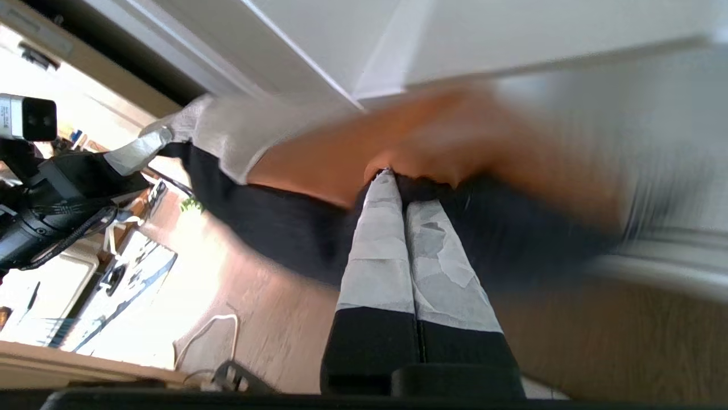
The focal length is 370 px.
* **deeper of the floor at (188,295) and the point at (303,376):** The floor at (188,295)
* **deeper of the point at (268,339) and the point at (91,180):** The point at (268,339)
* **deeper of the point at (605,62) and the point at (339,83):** The point at (339,83)
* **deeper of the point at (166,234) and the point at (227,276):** The point at (166,234)
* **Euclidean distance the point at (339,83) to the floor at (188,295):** 220 cm
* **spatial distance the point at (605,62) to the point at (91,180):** 57 cm
